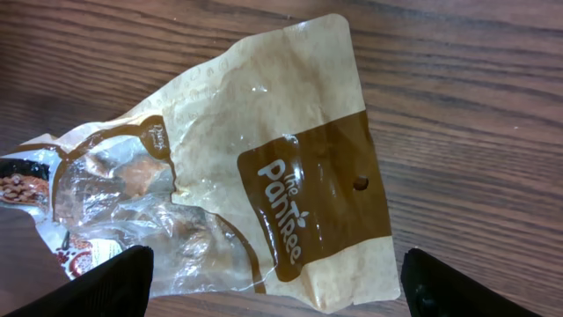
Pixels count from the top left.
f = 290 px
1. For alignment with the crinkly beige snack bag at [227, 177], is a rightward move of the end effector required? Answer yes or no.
No
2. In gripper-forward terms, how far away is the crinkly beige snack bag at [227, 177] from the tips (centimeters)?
That'd be 4.0 centimeters.
